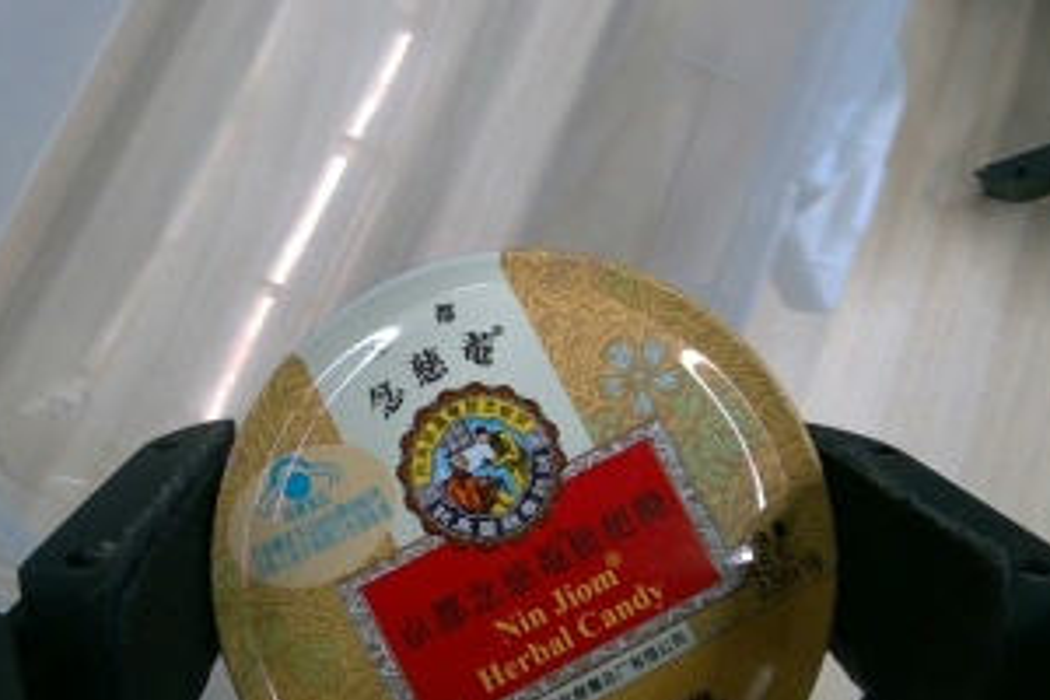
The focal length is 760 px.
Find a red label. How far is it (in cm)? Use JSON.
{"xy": [491, 617], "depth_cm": 8.0}
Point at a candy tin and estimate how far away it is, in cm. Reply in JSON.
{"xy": [523, 547], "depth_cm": 8.1}
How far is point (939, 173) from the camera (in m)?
0.256
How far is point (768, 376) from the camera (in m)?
0.084
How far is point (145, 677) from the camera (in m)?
0.071
